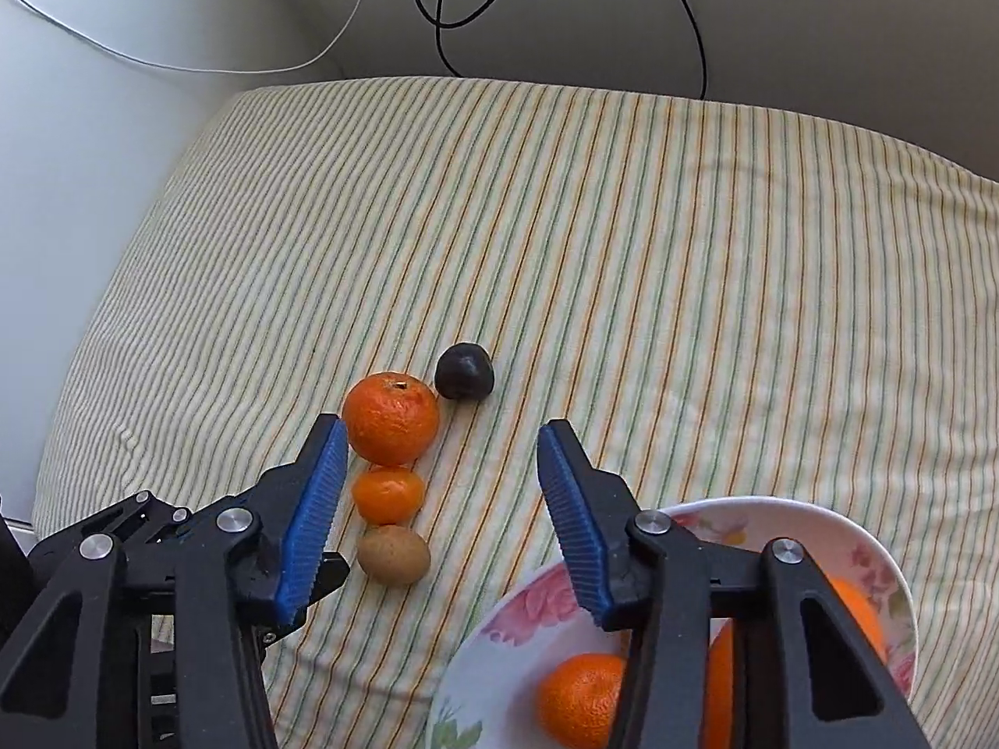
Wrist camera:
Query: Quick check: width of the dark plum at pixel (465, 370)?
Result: 2.4 cm.
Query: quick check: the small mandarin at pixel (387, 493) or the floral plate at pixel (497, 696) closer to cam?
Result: The floral plate.
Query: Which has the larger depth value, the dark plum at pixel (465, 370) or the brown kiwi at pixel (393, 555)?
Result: The dark plum.
